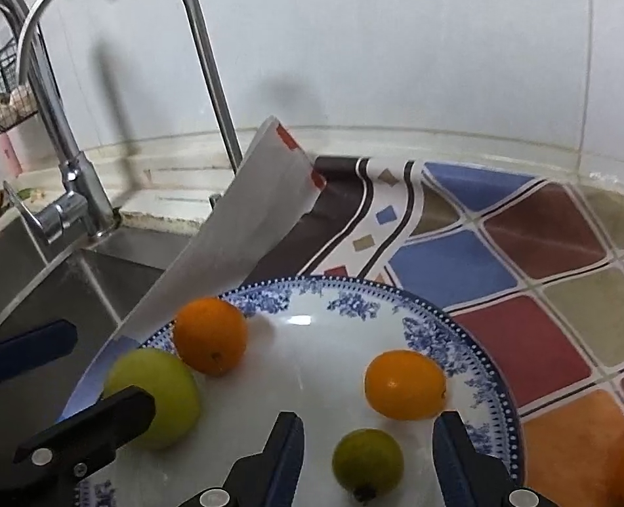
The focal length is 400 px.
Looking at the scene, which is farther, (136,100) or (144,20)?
(136,100)

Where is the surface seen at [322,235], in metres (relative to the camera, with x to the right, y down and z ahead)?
(0.008, -0.013, 0.307)

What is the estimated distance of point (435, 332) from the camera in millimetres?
195

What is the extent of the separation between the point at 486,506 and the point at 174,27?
17.34 inches

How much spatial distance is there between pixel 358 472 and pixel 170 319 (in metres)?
0.164

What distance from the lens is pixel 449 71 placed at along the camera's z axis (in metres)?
0.255

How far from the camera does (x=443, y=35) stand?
0.790ft

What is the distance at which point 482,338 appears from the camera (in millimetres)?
198

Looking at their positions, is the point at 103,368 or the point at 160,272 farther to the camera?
the point at 160,272

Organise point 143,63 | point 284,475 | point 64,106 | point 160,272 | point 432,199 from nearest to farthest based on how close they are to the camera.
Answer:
1. point 284,475
2. point 432,199
3. point 160,272
4. point 143,63
5. point 64,106

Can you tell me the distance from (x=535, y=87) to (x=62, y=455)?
31.0 centimetres

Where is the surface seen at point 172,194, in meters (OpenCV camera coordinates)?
(-0.166, -0.073, 0.460)

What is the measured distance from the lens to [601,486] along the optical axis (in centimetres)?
11.6

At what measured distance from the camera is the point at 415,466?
0.147 meters

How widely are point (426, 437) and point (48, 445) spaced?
0.147m

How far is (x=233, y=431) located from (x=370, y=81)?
259 mm

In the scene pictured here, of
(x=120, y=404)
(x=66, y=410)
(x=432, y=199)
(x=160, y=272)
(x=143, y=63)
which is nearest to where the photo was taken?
(x=120, y=404)

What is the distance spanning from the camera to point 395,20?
251 millimetres

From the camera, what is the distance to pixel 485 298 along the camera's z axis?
0.222 m

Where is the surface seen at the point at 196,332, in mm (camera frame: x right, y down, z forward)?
(-60, 39, 199)

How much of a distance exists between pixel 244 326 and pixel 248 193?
10.4 centimetres

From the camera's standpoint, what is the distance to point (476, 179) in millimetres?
260

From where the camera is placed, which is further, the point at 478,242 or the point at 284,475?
the point at 478,242
